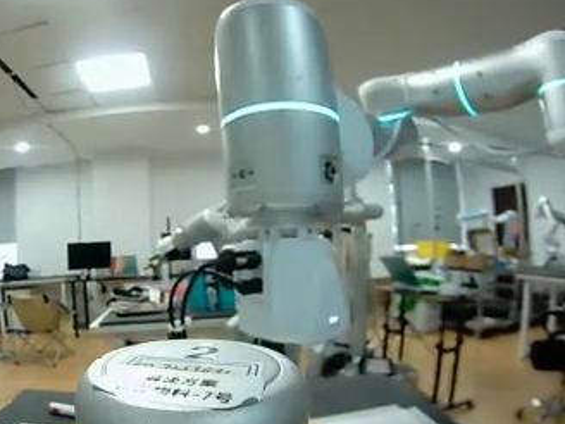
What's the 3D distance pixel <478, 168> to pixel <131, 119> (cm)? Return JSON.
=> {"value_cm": 499}
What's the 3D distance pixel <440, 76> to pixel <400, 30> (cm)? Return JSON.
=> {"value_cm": 247}
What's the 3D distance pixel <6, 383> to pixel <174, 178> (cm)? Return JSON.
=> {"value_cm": 346}
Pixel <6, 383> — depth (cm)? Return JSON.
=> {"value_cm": 204}
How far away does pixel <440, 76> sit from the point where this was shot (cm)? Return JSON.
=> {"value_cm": 59}
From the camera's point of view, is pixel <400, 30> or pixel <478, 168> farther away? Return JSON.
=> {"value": "pixel <478, 168>"}
